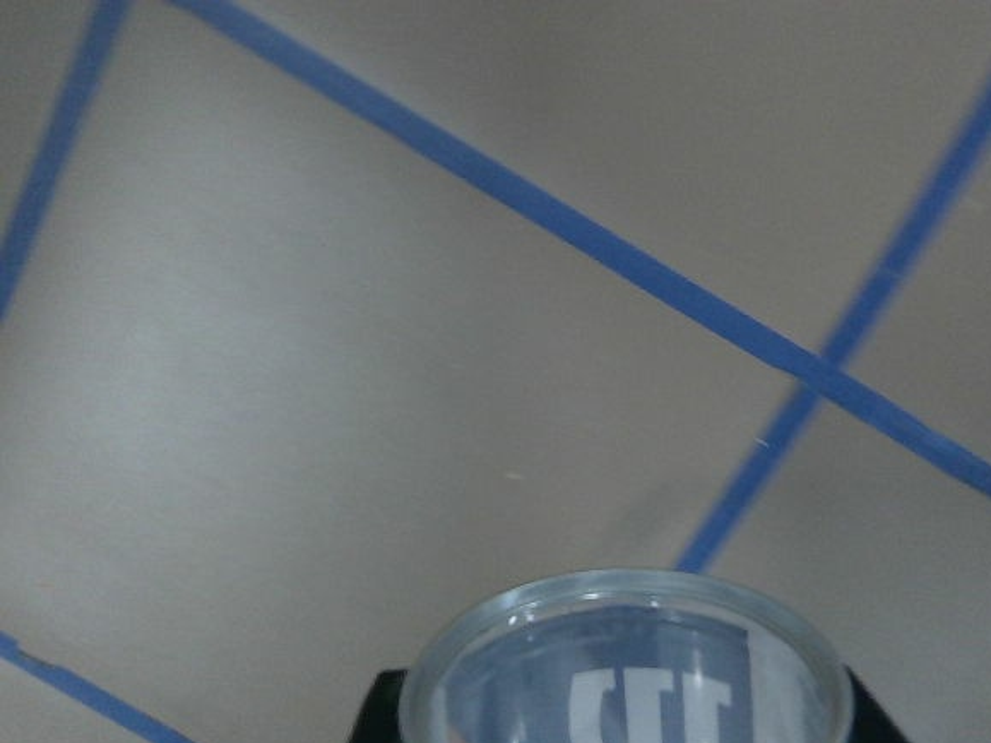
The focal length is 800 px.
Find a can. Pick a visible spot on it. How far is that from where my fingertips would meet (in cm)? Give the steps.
Where the fingertips would meet: at (610, 700), depth ~ 16.0 cm
Can: at (625, 694), depth ~ 17.7 cm
Forward = object depth - fingertip depth = 17.7 - 16.0 = 1.7 cm
Right of the fingertips ~ 0.5 cm
Down from the fingertips ~ 0.5 cm
Total distance = sqrt(forward**2 + right**2 + down**2) = sqrt(1.7**2 + 0.5**2 + 0.5**2) = 1.8 cm
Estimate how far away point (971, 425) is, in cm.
25.1
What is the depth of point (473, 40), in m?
0.236
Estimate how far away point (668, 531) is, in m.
0.263
